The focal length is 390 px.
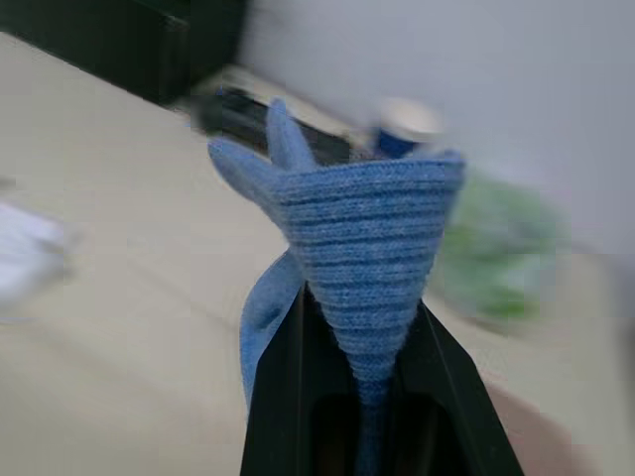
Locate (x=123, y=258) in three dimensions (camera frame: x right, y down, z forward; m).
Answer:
(-0.161, 0.018, 0.321)

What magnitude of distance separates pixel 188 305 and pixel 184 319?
0.042 feet

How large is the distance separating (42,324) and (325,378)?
28.8 cm

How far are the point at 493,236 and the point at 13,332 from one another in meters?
0.411

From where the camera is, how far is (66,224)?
0.323m

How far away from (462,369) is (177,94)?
51.6 cm

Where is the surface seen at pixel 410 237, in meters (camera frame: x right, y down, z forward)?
(0.014, 0.000, 0.058)

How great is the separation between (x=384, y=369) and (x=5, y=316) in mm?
305

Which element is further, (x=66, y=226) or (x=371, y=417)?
(x=66, y=226)

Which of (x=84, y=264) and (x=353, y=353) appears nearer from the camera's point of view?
(x=353, y=353)

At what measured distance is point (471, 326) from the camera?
15.38 inches

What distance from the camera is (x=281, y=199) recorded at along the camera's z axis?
2.38 inches

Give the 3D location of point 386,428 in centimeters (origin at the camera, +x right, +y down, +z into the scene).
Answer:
(1.1, 3.1, 6.2)

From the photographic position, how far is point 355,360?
61 millimetres

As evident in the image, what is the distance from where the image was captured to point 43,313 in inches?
10.70

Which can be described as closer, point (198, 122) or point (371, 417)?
point (371, 417)

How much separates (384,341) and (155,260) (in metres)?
0.308

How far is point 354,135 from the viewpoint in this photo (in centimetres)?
52.4

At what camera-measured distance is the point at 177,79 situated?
18.71 inches

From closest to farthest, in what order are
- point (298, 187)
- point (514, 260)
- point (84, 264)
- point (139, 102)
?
point (298, 187) < point (84, 264) < point (514, 260) < point (139, 102)

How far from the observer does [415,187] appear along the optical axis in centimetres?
5.6

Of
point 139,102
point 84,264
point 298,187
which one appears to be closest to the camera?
point 298,187

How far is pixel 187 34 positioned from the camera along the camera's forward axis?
0.431 metres
